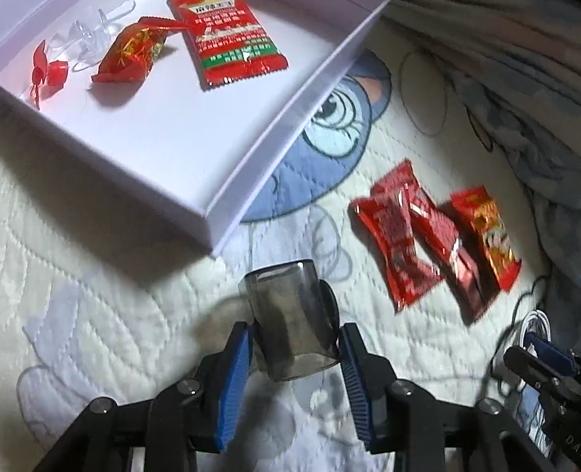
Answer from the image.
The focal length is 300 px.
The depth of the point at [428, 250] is 7 inches.
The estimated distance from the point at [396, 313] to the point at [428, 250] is 2 inches.
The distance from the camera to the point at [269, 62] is 7 inches.
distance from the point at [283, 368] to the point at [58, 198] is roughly 6 inches
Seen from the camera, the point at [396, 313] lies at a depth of 6 inches.
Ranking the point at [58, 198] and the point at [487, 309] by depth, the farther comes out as the point at [487, 309].
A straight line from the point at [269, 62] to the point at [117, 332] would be 8 inches long.
